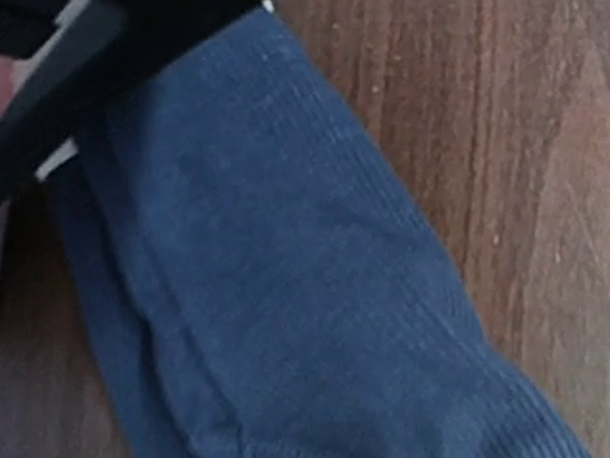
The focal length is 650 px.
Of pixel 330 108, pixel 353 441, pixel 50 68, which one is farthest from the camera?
pixel 330 108

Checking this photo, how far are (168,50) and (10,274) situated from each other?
139 millimetres

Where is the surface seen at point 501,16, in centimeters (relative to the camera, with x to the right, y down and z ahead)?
(5.3, -5.7, 16.3)

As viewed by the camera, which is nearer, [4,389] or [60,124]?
[60,124]

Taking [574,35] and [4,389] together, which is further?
[4,389]

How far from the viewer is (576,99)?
0.153 meters

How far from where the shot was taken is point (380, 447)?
14.3 cm

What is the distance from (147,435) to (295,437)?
0.043 m

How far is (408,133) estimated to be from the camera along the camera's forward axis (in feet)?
0.538

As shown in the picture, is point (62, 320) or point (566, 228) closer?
point (566, 228)

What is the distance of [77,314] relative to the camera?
0.591 ft

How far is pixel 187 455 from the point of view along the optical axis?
0.515 feet

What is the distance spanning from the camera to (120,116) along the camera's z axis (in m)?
0.173

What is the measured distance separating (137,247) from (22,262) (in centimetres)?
4.9

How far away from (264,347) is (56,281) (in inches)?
2.82

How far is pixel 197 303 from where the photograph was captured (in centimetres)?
16.3

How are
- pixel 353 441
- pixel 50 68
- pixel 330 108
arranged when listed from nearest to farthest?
pixel 50 68 < pixel 353 441 < pixel 330 108

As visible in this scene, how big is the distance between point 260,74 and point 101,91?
0.086 metres

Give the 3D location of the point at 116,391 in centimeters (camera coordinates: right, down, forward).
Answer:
(-5.2, 4.5, 16.9)

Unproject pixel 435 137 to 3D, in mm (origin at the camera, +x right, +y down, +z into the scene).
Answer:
(33, -23, 162)

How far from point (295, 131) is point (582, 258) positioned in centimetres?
7.8

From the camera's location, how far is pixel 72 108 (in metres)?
0.090

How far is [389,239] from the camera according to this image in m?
0.155
